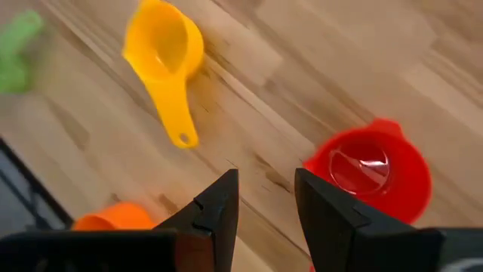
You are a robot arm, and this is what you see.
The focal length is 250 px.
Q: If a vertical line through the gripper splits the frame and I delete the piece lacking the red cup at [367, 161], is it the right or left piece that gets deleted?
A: left
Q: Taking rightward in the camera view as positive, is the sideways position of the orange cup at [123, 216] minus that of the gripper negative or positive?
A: negative
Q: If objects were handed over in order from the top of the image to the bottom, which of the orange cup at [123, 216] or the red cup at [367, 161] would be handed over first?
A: the red cup
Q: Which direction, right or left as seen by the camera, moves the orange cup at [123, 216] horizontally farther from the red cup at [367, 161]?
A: left
